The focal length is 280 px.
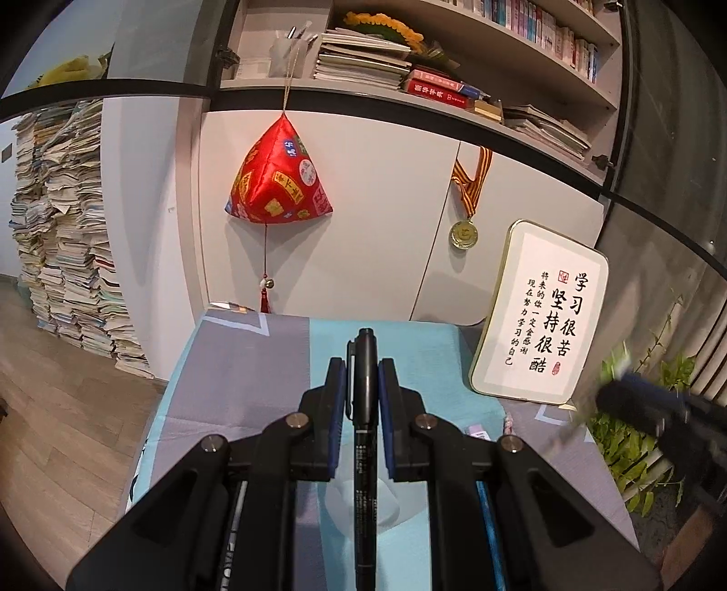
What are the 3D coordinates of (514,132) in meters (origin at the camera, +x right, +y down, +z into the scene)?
(0.332, -0.367, 0.476)

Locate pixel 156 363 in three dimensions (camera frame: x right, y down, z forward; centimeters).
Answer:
(-64.6, 20.7, 66.5)

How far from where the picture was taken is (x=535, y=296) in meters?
0.32

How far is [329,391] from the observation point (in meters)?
0.09

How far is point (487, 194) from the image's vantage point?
0.54 metres

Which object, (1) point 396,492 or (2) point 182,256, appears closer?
(1) point 396,492

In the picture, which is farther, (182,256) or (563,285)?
(182,256)

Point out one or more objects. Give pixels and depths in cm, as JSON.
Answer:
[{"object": "black marker", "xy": [364, 436], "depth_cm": 10.5}, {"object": "table", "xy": [255, 373], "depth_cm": 31.6}, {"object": "framed calligraphy sign", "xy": [540, 318], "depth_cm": 32.6}, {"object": "translucent plastic cup", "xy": [395, 500], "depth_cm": 21.6}]

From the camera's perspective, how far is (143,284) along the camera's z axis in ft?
1.68

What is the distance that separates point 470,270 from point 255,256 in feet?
1.65

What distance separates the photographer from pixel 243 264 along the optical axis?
586mm

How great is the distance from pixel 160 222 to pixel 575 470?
82.5 cm

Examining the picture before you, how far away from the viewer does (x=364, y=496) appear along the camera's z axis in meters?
0.09

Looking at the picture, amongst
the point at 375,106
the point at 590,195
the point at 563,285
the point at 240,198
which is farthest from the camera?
the point at 590,195

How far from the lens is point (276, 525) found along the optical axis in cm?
4.0

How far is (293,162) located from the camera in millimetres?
395

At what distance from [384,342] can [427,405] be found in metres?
0.12

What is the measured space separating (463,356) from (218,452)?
0.40 metres
